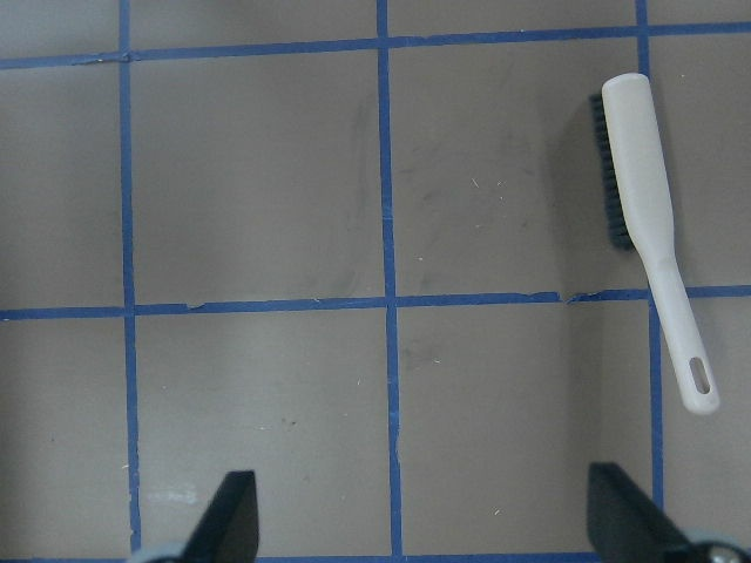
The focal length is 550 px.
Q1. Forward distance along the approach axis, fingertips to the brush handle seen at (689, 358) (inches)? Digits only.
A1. 9.8

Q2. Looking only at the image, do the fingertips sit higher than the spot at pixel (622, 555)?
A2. yes

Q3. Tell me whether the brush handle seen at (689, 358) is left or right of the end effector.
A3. right

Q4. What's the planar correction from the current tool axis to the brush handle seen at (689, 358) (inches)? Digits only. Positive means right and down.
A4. (8.7, 1.0)

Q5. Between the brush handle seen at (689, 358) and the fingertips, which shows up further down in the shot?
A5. the fingertips

